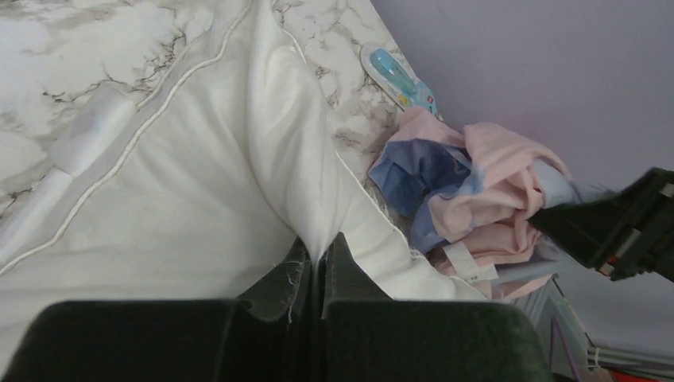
- Say the depth of the spot at (x=489, y=94). Write numbers in words.
- fifty-seven centimetres
- Depth reading at the spot at (x=486, y=255)? Write numbers in words.
- forty centimetres
- Distance of the spot at (x=627, y=234) from the lens? Write numbers in words.
- twenty-nine centimetres
- What depth does the camera see the spot at (x=245, y=252) at? Write numbers in words.
- seventeen centimetres
- Give me the range from the camera to the spot at (x=133, y=205). Write numbers in words.
- nineteen centimetres
- Kindly provide the distance between the spot at (x=627, y=234) and the spot at (x=245, y=252). Write numbers in words.
- thirty-two centimetres
- How far is the spot at (x=269, y=251) from me, looking through this camera? Write numbers in words.
- sixteen centimetres
